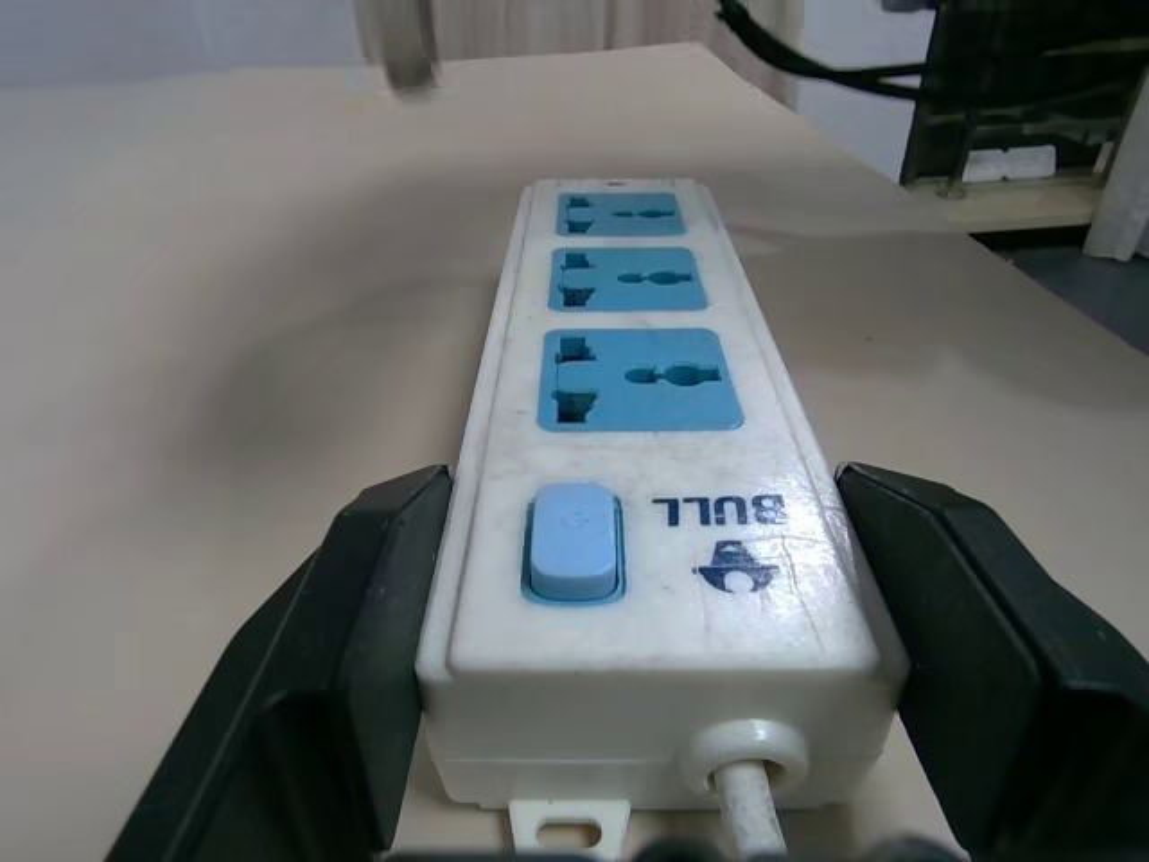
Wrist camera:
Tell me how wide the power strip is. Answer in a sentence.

It's about 56 millimeters across.

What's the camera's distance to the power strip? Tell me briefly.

92 millimeters from the camera.

